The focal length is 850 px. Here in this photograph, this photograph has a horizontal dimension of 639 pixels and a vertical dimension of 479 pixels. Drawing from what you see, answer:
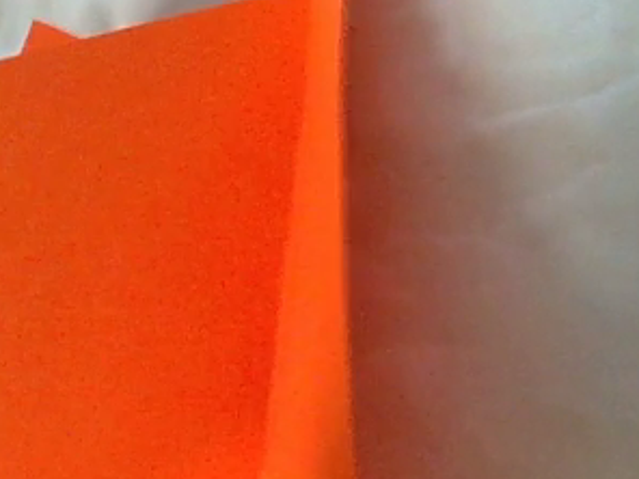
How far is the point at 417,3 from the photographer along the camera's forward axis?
0.114 m

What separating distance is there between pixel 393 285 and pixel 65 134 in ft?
0.153

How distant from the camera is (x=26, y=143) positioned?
104mm

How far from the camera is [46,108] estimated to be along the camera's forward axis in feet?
0.342

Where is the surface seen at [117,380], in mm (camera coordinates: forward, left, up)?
(109, 27, -19)

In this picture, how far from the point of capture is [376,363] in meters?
0.116

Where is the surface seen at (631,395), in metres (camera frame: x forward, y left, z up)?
(0.091, -0.032, -0.016)

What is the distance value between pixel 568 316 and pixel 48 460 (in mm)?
67

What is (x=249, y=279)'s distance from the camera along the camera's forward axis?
11.3 centimetres

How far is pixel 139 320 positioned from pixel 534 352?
4.9cm

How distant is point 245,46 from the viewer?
11.2 cm

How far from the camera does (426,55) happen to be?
0.113 meters

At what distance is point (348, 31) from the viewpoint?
0.402ft

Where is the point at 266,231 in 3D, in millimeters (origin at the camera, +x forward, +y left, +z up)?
(113, 7, 1)

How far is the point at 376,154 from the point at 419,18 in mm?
18

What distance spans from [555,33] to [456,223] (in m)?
0.024

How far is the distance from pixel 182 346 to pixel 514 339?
0.137 ft

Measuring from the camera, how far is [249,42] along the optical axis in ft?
0.367

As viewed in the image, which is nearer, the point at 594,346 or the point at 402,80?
the point at 594,346
